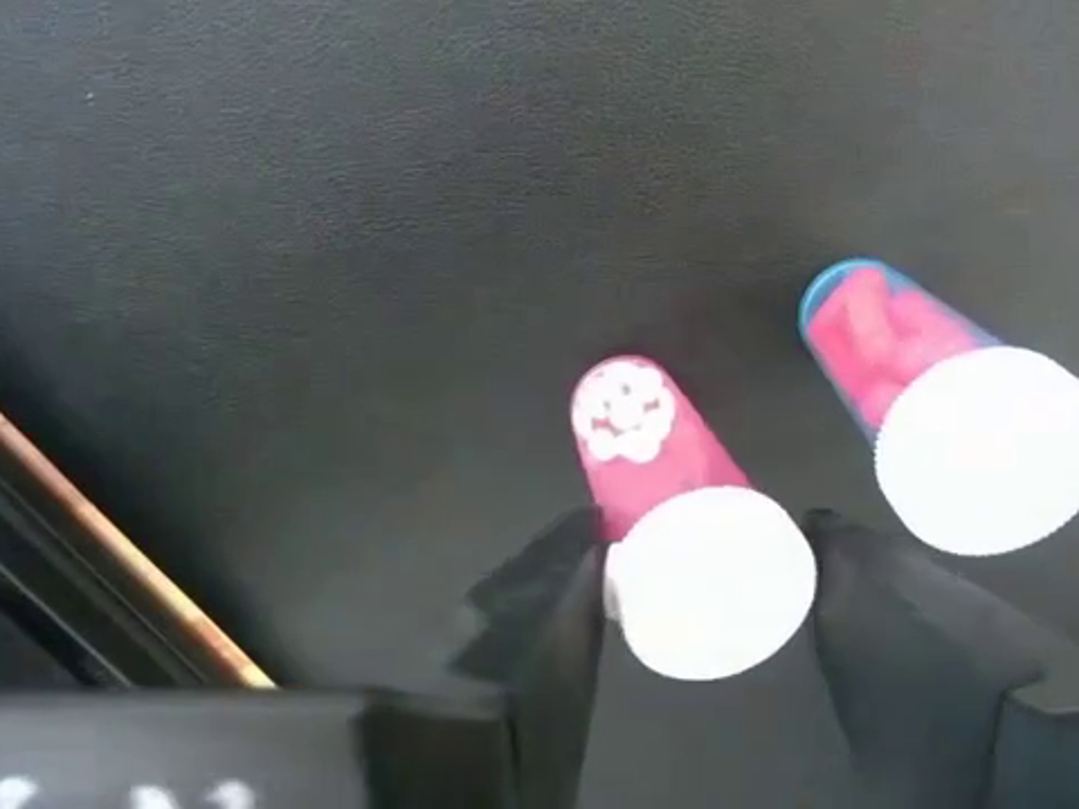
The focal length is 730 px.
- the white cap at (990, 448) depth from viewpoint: 8.9 cm
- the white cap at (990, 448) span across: 2.7 cm
